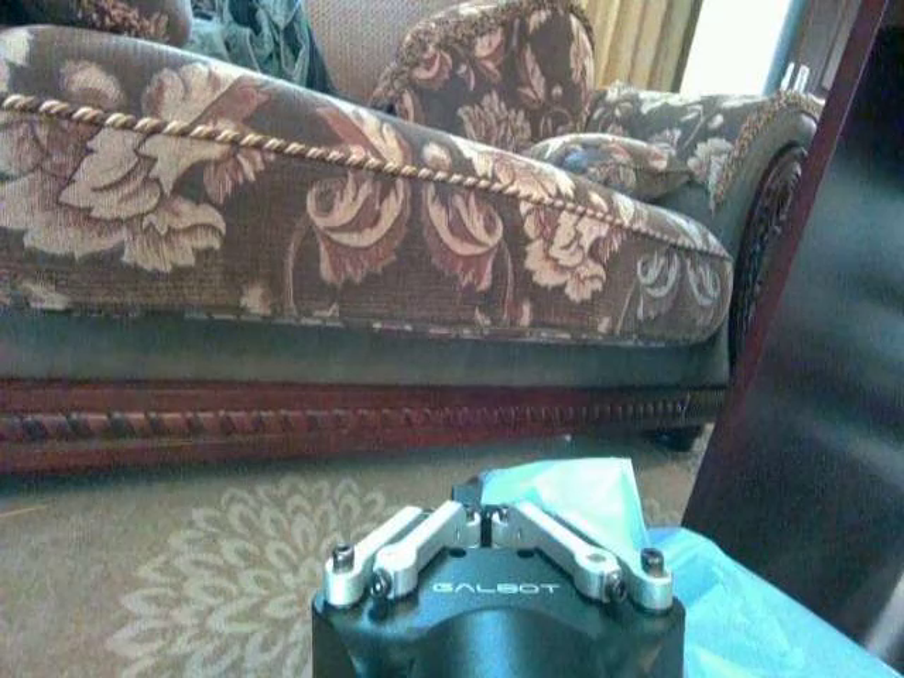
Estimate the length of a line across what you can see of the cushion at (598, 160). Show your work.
Physical size ≈ 38.7 cm
Edges: (534, 146), (687, 180)
Size in pixels = √((687 − 534)² + (180 − 146)²) = 157 px
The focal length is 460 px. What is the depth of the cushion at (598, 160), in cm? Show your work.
Distance from the camera = focal length × physical size ÷ size in pixels = 460 × 38.7 ÷ 157 = 113.4 cm
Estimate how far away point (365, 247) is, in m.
0.596
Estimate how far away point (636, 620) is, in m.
0.118
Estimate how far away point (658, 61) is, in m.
2.897
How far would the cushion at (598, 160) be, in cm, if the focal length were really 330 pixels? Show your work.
Distance from the camera = focal length × physical size ÷ size in pixels = 330 × 38.7 ÷ 157 = 81.3 cm
